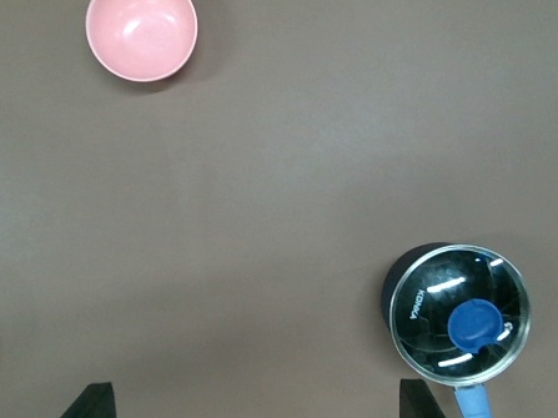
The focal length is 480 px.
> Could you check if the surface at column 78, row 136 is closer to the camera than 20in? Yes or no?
No.
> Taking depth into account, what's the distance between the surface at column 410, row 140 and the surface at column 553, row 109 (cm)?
20.0cm.
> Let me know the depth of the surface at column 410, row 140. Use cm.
64.7cm.
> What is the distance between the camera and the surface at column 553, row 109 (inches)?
25.3in.
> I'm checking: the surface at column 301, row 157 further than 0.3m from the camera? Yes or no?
Yes.
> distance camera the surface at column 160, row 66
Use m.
0.637m.
